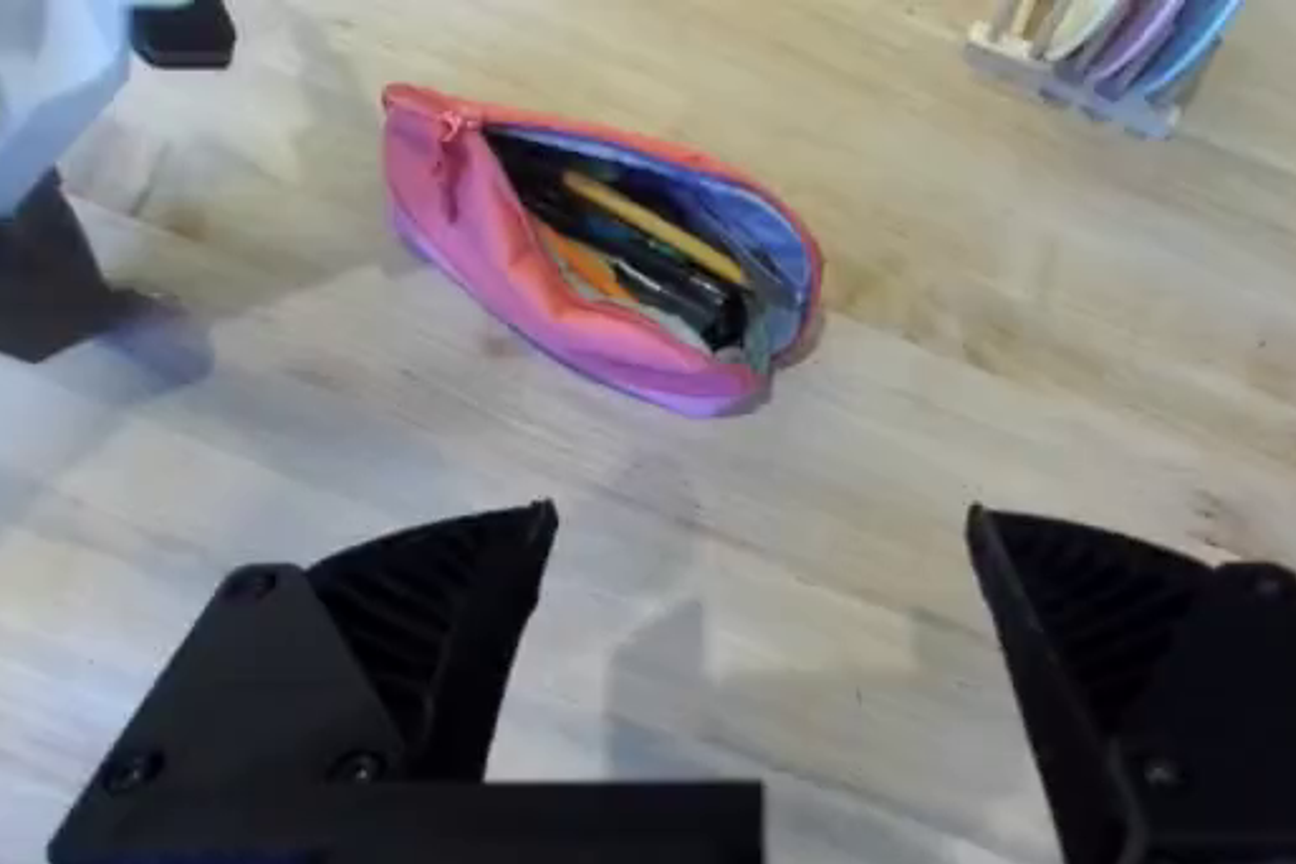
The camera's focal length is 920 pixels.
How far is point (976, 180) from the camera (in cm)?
51.6
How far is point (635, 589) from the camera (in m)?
0.450
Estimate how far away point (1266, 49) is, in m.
0.551
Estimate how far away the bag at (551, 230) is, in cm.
43.6
